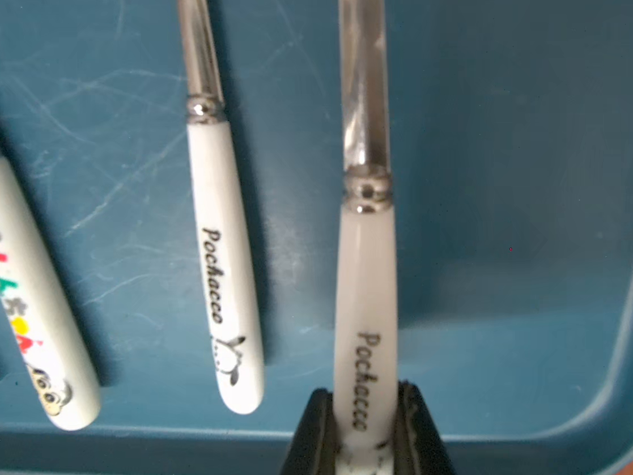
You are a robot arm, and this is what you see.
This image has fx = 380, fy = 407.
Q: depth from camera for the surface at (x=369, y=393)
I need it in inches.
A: Approximately 3.2 inches.
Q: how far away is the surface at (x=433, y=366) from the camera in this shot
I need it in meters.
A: The surface at (x=433, y=366) sits about 0.118 meters away.
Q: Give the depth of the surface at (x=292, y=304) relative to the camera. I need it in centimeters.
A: Approximately 11.6 centimeters.
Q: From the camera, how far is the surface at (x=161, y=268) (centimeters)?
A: Roughly 11.8 centimeters.
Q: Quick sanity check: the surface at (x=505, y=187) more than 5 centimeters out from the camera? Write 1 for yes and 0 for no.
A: 1
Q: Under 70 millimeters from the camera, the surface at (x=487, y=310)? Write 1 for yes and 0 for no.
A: 0
